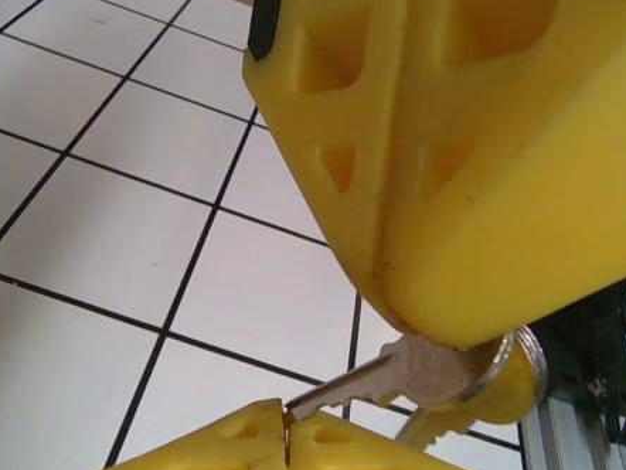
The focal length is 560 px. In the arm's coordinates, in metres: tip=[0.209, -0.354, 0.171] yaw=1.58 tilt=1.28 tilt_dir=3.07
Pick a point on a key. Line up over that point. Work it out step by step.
Key: pixel (388, 382)
Spot straight below the gripper: (287, 433)
Error right in the image ≈ 0.007 m
Error up in the image ≈ -0.003 m
Image right, in the arm's axes = (cos(yaw), sin(yaw)) = (cos(1.58), sin(1.58)) = (-0.009, 1.000)
Image up, in the arm's axes = (-sin(yaw), cos(yaw)) = (-1.000, -0.009)
Move = error right × image right + error up × image up = 0.007 × (-0.009, 1.000) + (-0.003) × (-1.000, -0.009) = (0.003, 0.007) m
Target = tip + move = (0.209, -0.354) + (0.003, 0.007) = (0.212, -0.347) m
Distance to move = √(0.003² + 0.007²) = 0.008 m
Lined up already (within 0.02 m)? 0.008 < 0.02, so yes
